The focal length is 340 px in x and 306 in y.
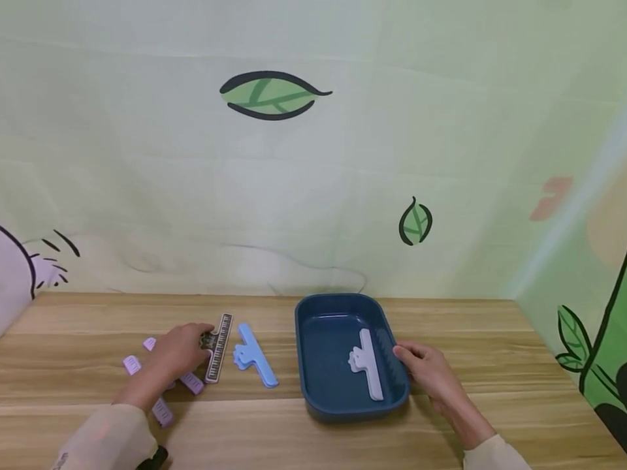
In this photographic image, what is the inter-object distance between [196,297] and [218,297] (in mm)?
43

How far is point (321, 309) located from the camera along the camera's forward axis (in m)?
0.645

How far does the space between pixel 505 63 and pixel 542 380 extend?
58.9cm

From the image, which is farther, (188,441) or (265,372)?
(265,372)

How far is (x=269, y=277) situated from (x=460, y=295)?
0.425 meters

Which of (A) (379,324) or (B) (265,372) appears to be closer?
(B) (265,372)

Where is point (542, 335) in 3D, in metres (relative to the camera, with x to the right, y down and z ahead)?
(0.472, 0.231, 0.668)

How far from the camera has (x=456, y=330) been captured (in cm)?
68.4

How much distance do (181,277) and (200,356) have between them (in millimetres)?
203

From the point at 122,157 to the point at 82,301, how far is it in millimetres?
375

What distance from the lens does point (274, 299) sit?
723mm

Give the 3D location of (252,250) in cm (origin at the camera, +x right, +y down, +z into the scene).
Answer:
(-11.1, 3.2, 62.7)

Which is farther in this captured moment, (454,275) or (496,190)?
(454,275)

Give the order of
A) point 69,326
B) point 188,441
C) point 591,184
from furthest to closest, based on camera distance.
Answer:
point 69,326 > point 591,184 > point 188,441

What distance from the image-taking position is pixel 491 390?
22.16 inches

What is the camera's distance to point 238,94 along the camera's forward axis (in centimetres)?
44.1

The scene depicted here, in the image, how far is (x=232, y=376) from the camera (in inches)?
22.37

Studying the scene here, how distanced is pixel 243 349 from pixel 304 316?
0.411 ft

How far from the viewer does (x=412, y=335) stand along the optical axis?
0.664m

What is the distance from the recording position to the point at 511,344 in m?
0.656

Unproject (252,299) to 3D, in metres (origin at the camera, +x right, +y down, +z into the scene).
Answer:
(-0.126, 0.151, 0.719)

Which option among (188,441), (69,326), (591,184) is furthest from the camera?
(69,326)

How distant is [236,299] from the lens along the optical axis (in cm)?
71.7
